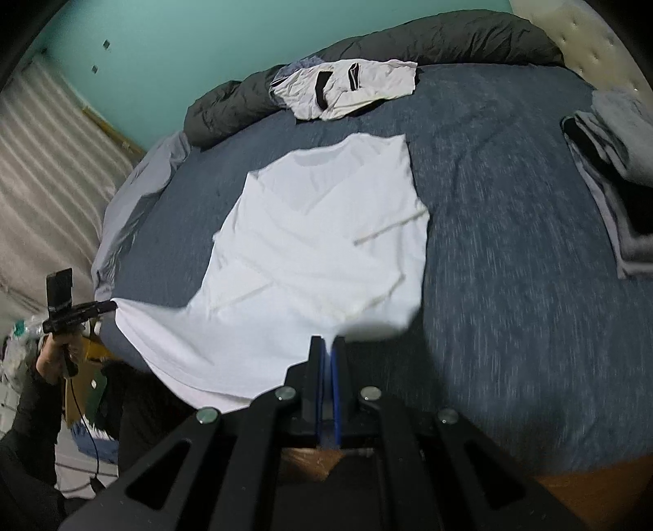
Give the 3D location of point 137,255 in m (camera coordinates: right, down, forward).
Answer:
(-0.786, -0.113, 0.826)

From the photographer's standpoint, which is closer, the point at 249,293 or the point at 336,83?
the point at 249,293

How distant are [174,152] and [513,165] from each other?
1.537 meters

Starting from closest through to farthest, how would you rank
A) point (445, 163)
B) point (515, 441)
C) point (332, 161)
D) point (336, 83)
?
point (515, 441) < point (445, 163) < point (332, 161) < point (336, 83)

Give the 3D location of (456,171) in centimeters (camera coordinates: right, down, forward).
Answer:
(22.7, -19.4, 36.7)

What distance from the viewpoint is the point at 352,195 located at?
435 mm

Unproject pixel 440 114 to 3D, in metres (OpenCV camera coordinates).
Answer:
(0.266, -0.393, 0.449)

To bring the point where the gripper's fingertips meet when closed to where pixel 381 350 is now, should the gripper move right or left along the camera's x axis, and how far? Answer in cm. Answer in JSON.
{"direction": "right", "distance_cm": 6.5}

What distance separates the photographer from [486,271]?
10.69 inches

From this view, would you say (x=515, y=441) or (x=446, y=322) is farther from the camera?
(x=446, y=322)

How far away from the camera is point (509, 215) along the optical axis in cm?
28.9

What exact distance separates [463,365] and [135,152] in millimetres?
2213

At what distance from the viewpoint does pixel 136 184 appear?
1094 mm

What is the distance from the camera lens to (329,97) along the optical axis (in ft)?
2.042

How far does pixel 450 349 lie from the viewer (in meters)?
0.252

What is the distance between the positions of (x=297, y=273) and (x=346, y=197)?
16.5cm

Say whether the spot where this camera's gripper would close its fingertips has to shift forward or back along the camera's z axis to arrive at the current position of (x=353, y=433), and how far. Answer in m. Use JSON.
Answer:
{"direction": "back", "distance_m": 0.060}

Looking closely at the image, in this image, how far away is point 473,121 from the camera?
1.296ft

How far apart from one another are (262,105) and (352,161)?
25.36 inches

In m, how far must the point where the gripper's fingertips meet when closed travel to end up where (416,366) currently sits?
0.177

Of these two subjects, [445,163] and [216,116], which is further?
[216,116]

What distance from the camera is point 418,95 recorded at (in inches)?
20.60

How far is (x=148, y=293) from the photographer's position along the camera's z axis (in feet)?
2.079

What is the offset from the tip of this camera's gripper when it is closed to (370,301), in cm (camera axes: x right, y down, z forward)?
(5.6, -1.2, 19.8)

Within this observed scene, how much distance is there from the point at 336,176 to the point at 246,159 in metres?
0.437

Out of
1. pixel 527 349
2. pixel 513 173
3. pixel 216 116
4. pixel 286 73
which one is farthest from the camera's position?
pixel 216 116

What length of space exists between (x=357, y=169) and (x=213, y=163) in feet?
2.388
